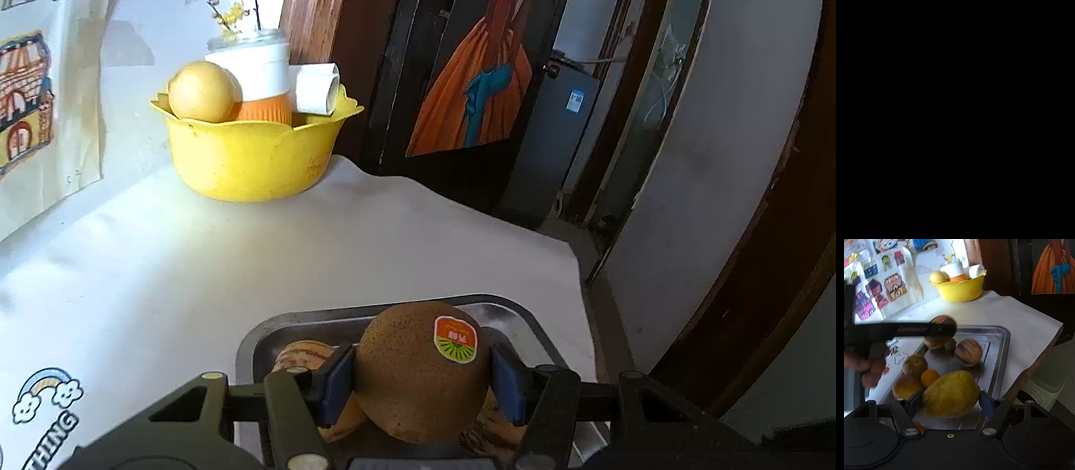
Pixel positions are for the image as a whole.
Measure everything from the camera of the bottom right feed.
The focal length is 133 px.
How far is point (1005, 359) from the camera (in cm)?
21.8
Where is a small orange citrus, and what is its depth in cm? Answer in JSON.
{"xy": [930, 377], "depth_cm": 22.2}
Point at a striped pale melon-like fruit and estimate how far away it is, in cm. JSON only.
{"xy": [968, 352], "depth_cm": 21.8}
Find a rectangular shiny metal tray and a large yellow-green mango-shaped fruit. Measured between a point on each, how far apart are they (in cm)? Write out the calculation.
Rectangular shiny metal tray: pixel (1004, 345), depth ≈ 23.8 cm
Large yellow-green mango-shaped fruit: pixel (951, 393), depth ≈ 11.9 cm
Difference in the image plane ≈ 11.8 cm
Depth difference = 23.8 − 11.9 = 11.9 cm
Total distance = √(difference in the image plane² + depth difference²) = √(11.8² + 11.9²) = 16.8 cm
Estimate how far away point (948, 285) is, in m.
0.37
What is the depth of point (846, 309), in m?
0.11
